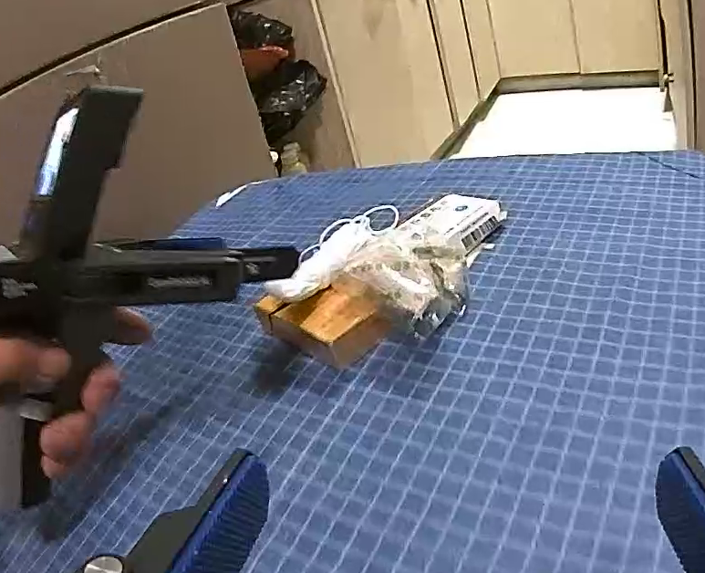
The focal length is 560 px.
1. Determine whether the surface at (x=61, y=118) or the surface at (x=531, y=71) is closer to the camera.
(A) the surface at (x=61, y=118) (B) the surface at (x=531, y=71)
(A) the surface at (x=61, y=118)
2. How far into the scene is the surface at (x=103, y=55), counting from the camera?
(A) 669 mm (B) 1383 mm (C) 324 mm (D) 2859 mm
(A) 669 mm
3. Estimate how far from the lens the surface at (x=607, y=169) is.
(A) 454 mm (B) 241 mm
(A) 454 mm
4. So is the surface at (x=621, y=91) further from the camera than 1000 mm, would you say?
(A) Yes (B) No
(A) Yes
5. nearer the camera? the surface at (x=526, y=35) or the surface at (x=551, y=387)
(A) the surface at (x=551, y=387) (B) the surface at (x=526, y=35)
(A) the surface at (x=551, y=387)
